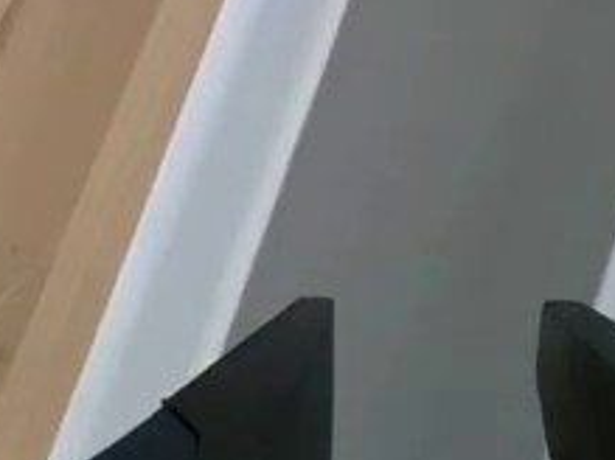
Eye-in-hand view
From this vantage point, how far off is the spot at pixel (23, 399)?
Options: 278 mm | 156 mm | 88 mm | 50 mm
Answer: 278 mm
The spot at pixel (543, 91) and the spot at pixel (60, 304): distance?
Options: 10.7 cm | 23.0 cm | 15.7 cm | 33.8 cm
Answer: 15.7 cm
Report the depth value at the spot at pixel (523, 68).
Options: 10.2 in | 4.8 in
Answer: 10.2 in
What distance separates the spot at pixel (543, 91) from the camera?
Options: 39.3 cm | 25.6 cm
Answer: 25.6 cm
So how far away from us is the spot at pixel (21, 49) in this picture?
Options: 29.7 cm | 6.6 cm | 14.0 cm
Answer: 29.7 cm
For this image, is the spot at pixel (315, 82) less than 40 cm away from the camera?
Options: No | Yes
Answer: Yes
